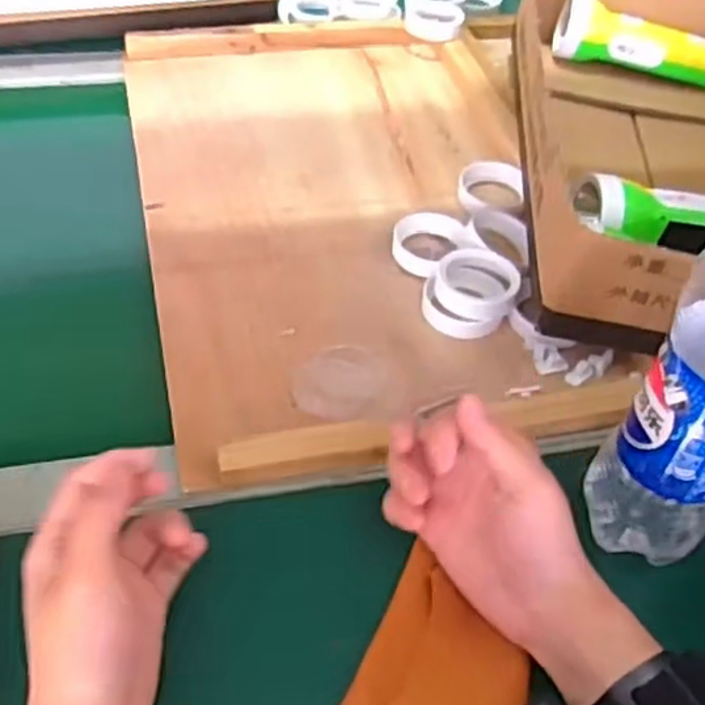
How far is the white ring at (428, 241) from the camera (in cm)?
59.0
